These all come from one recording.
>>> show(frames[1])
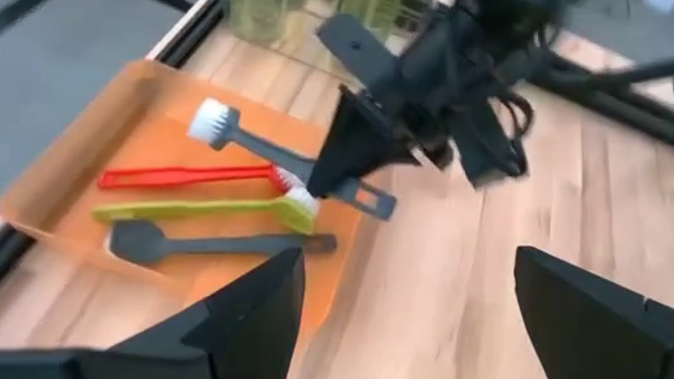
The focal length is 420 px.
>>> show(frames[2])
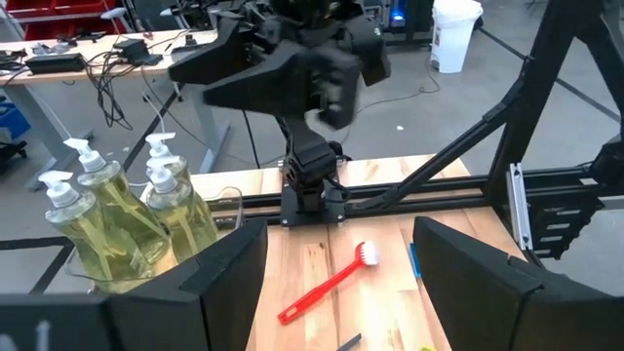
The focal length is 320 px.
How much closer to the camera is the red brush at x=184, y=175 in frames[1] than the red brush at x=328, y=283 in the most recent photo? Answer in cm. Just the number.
10.8
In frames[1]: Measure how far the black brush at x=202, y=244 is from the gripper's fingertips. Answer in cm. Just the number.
31.4
